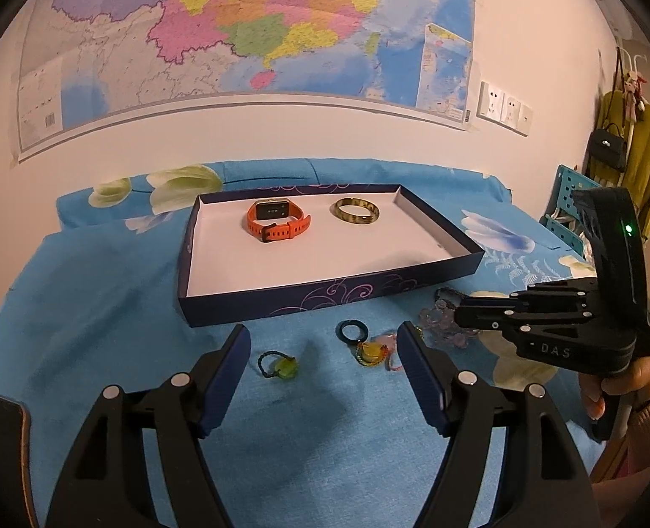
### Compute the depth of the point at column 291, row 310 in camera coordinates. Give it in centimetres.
19.9

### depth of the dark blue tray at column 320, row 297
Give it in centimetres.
20.1

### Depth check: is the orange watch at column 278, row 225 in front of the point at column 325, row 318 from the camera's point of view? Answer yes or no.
No.

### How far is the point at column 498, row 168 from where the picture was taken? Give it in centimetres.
54.9

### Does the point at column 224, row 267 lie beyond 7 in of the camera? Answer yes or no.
Yes.

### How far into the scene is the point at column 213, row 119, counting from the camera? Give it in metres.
0.321

